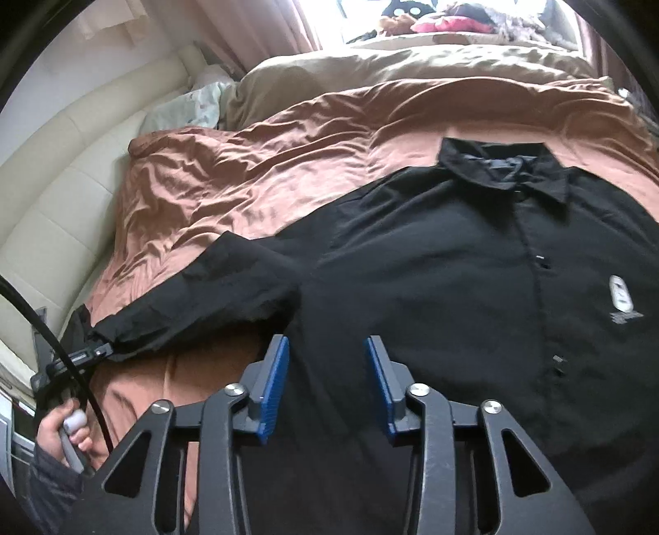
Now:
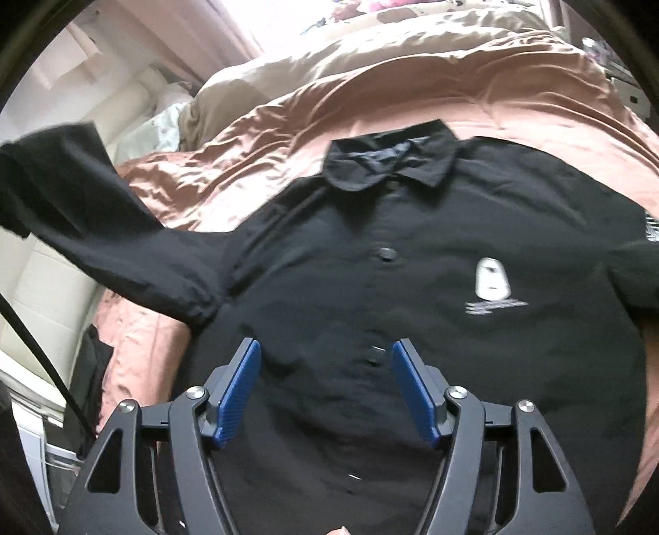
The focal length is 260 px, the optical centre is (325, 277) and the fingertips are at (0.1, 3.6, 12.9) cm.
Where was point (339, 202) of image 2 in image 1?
[470, 200]
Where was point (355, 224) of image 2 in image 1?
[497, 225]
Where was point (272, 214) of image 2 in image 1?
[379, 199]
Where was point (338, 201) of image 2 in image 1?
[469, 198]
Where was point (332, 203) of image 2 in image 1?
[461, 198]
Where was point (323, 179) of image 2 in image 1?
[450, 172]
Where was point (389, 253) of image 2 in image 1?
[546, 261]
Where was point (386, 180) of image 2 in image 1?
[514, 188]
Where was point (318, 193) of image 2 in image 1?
[446, 185]
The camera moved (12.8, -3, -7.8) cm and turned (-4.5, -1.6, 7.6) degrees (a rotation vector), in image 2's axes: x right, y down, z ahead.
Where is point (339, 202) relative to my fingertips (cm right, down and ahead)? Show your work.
Same point in image 1: (470, 200)
Lens distortion: too large to triangulate
Depth ≈ 29.9 cm
Right of the camera ≈ 1.6 cm
Down from the camera ≈ -8.9 cm
Offset = (right, down, depth) - fingertips = (1.6, -8.9, 29.9) - (0.1, 3.6, 12.9) = (1.5, -12.5, 17.0) cm
Is that point where the fingertips would close? no
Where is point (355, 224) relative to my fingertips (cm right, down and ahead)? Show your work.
Same point in image 1: (497, 225)
Lens distortion: too large to triangulate
Depth ≈ 27.4 cm
Right of the camera ≈ 3.2 cm
Down from the camera ≈ -5.8 cm
Offset = (right, down, depth) - fingertips = (3.2, -5.8, 27.4) - (0.1, 3.6, 12.9) = (3.1, -9.4, 14.5) cm
Is that point where the fingertips would close? no
